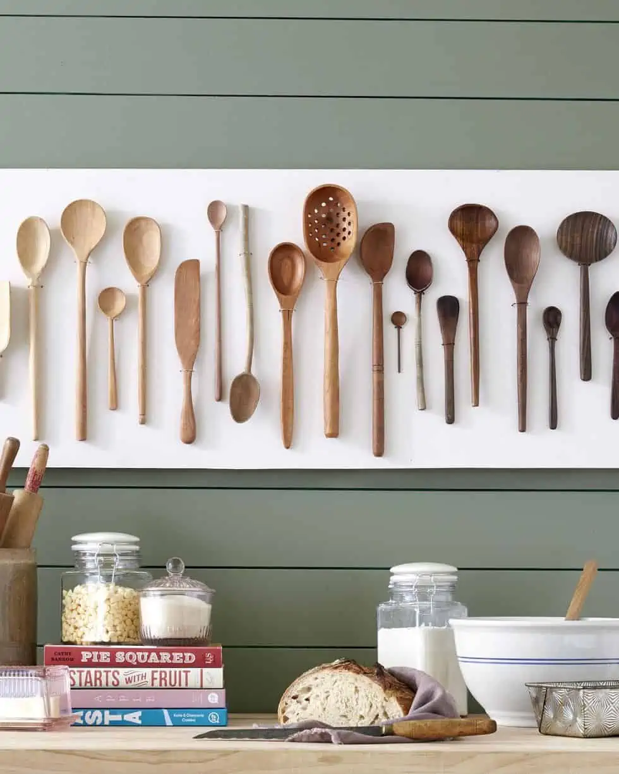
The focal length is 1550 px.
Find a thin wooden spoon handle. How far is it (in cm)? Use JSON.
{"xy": [378, 374], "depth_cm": 226.1}
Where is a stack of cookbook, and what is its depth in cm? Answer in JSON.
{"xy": [143, 685], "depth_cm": 199.4}
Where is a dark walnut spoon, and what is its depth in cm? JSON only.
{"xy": [472, 245], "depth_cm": 229.2}
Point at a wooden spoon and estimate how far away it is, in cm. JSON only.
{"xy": [331, 264], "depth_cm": 227.3}
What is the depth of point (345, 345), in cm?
228.6
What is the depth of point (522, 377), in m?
2.26
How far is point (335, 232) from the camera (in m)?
2.29
